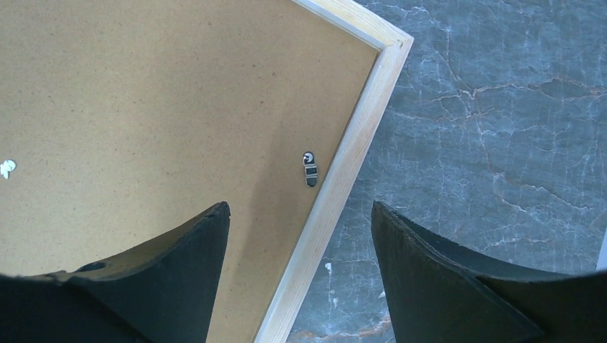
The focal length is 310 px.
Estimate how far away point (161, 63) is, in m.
0.189
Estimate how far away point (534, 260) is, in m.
0.251
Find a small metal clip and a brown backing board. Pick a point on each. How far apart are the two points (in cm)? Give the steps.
Small metal clip: pixel (311, 168), depth ~ 20.5 cm
Brown backing board: pixel (173, 96), depth ~ 19.1 cm
Gap across the image ~ 9.6 cm
Depth gap = 20.5 - 19.1 = 1.4 cm
Total distance = sqrt(gap across the image**2 + depth gap**2) = sqrt(9.6**2 + 1.4**2) = 9.7 cm
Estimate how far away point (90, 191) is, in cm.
18.0
